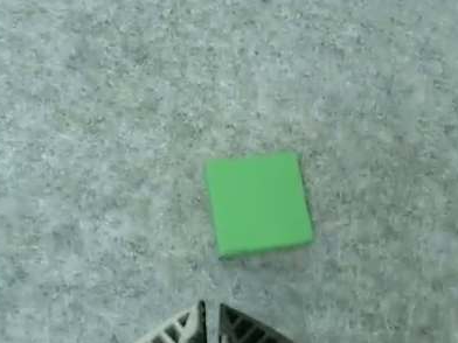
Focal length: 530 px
I want to know how far the green square is from the camera. Roughly is fine. Say it as you would aloud.
=> One hundred seventy-three millimetres
What's the actual width across the green square? Roughly is fine. Say it as you would aloud.
=> Thirty-two millimetres
